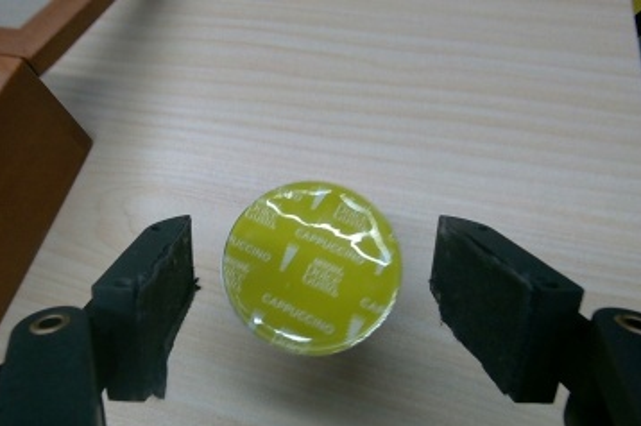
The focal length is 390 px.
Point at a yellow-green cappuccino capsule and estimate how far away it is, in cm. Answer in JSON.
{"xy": [312, 255], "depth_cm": 11.4}
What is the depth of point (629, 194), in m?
0.148
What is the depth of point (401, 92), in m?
0.181
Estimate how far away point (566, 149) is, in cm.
15.9
